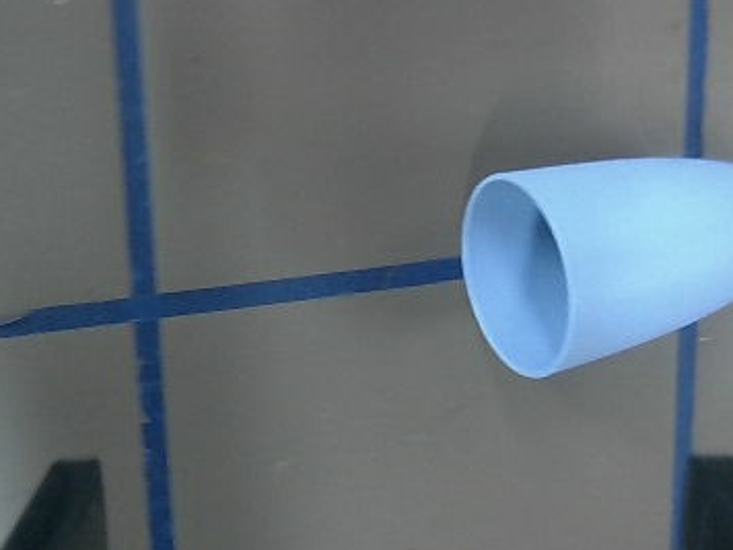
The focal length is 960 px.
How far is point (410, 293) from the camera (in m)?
0.400
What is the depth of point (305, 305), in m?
0.389
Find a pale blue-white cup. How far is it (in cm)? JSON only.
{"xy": [589, 260], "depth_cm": 33.0}
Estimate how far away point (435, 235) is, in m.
0.398
